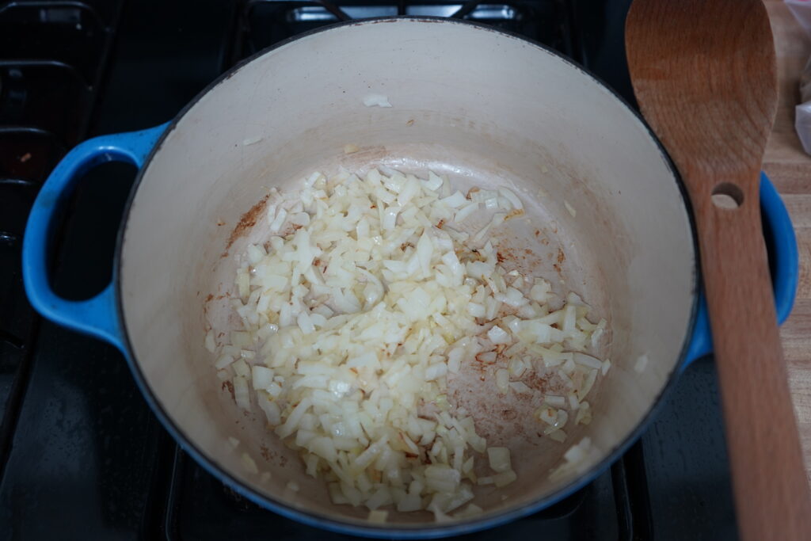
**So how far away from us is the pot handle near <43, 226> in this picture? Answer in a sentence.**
The camera depth at the pot handle near <43, 226> is 34 cm.

